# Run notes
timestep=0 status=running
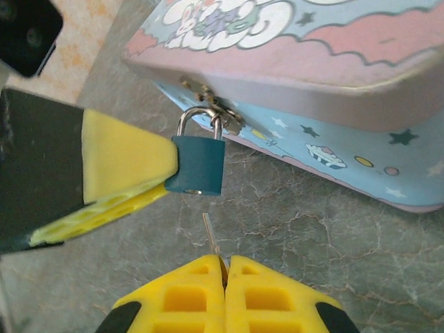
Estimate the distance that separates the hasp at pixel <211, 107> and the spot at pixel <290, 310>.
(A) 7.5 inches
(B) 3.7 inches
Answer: (B)
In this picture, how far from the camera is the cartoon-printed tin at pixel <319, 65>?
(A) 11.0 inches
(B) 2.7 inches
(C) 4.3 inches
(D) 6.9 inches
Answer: (B)
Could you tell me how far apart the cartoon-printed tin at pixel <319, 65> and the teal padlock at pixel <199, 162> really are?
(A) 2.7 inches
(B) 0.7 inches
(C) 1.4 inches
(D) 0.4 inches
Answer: (A)
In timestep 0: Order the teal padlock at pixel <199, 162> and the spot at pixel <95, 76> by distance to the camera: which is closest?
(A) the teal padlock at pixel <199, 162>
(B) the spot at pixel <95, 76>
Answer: (A)
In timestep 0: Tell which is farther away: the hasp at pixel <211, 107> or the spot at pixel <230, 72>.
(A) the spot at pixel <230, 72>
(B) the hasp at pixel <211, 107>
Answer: (B)
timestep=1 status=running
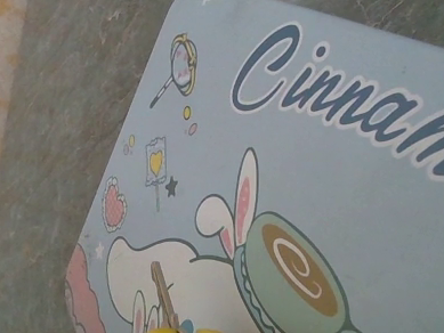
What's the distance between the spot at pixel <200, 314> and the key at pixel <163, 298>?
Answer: 0.6 inches.
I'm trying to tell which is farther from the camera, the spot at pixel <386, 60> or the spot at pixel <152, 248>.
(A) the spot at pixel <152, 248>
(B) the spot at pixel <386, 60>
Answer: (A)
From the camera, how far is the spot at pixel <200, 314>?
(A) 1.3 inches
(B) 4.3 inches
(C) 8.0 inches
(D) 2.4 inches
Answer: (B)
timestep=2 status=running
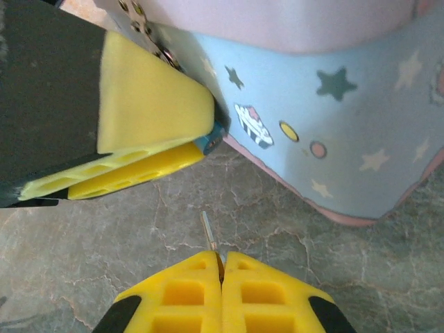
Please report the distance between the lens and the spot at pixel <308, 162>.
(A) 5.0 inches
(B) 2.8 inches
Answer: (B)
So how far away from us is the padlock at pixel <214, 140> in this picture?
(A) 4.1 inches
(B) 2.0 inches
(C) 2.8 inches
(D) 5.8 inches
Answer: (A)
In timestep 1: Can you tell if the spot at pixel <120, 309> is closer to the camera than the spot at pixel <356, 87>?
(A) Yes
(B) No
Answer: (B)
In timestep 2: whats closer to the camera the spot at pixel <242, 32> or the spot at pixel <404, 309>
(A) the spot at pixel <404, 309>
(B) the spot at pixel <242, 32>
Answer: (B)
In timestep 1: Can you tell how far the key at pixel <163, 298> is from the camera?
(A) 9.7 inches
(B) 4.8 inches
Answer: (B)
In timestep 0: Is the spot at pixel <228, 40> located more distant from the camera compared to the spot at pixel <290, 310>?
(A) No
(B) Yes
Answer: (B)
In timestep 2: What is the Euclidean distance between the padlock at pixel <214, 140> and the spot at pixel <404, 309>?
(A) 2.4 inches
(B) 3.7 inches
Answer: (B)
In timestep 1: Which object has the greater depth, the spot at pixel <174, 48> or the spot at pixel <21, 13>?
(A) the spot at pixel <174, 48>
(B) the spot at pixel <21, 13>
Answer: (B)
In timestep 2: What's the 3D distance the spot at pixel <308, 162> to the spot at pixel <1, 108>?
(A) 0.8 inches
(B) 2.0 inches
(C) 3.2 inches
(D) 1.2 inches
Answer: (C)
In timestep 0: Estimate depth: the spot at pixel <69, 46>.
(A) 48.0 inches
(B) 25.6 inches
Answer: (B)
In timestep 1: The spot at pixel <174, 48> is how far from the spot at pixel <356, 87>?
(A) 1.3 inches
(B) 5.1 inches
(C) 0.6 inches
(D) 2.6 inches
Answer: (D)
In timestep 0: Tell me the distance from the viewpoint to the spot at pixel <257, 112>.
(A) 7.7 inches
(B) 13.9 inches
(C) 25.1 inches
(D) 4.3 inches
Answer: (D)
